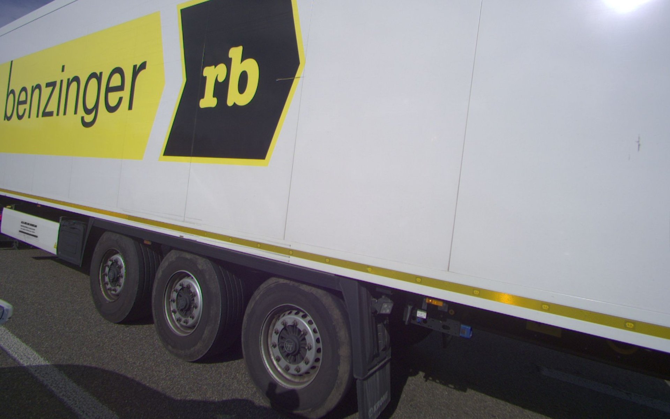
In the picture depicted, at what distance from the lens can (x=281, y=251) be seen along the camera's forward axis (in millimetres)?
2470

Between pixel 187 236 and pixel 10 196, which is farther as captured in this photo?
pixel 10 196

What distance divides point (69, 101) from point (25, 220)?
2.03m

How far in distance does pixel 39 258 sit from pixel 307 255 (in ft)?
21.9

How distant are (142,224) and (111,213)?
698 millimetres

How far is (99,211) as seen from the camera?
4.03 m

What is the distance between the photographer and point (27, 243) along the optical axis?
5.13 metres

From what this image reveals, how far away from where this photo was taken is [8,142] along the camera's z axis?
5.60 meters

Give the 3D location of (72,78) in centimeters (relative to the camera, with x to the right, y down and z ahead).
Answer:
(-346, -177, 452)

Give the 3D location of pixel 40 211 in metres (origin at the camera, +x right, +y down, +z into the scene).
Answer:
(-5.06, -0.11, 5.89)

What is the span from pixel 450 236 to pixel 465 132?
0.57 meters

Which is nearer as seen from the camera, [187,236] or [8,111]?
[187,236]

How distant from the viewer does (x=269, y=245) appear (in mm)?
2566

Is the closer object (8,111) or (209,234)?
(209,234)

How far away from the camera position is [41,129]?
494cm

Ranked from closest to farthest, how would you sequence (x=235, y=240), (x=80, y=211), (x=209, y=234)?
(x=235, y=240) → (x=209, y=234) → (x=80, y=211)

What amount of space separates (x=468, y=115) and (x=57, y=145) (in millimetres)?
5268

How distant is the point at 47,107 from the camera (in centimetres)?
486

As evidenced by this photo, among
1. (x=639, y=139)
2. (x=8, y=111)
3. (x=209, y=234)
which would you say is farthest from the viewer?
(x=8, y=111)

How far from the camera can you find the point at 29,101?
517 centimetres

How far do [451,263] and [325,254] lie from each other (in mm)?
839

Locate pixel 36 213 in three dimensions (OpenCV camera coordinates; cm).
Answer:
(-528, -9, 606)

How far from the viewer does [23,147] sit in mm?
5262
